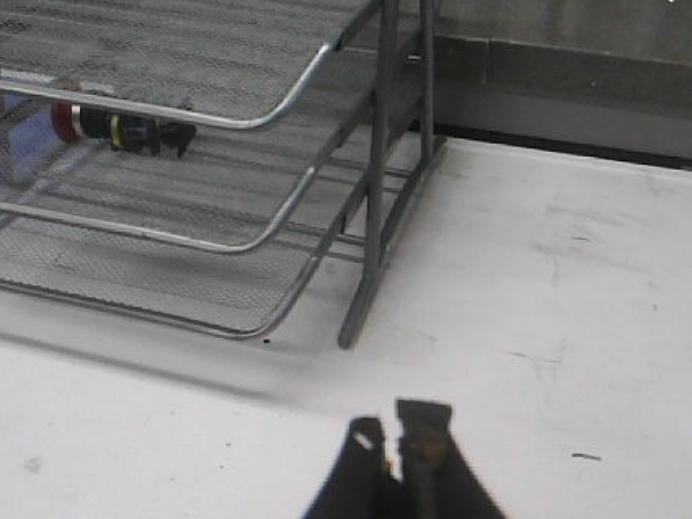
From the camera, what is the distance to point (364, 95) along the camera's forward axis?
475mm

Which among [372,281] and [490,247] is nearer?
[372,281]

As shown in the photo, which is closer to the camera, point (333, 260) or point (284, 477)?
point (284, 477)

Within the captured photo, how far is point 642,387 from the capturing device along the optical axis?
0.47 meters

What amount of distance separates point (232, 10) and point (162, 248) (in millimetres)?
169

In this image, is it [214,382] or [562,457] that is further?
[214,382]

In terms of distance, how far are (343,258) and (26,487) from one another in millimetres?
248

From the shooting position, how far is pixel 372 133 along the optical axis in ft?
1.61

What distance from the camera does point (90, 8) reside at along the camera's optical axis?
52.3 centimetres

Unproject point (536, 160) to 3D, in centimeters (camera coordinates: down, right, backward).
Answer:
(-8.6, 16.5, -68.9)

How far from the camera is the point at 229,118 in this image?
0.40 m

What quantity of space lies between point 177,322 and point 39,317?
120mm

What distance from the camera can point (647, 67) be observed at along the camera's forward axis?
0.63 meters

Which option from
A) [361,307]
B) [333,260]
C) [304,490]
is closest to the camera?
[304,490]

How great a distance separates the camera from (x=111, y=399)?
45.9cm

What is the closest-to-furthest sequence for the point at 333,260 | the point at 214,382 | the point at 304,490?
the point at 304,490 < the point at 214,382 < the point at 333,260

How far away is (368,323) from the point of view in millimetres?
515

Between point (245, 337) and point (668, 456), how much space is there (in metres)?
0.24

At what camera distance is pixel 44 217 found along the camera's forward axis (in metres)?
0.43

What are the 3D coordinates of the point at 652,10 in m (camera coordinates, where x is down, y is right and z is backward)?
(-0.228, 0.281, -0.728)

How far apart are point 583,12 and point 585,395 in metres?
0.40

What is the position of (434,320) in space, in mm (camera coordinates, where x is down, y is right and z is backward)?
(40, 58, -517)

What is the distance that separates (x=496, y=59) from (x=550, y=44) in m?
0.04
